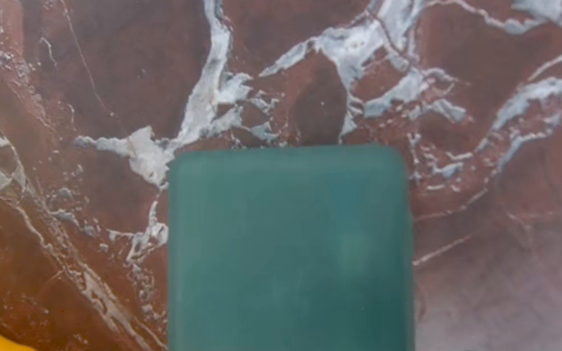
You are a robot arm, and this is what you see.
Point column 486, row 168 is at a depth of 11.5 cm.
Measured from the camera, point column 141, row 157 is 14.6 cm away.
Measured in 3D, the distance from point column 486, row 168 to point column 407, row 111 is 2.8 cm.
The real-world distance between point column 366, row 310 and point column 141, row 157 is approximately 9.8 cm.
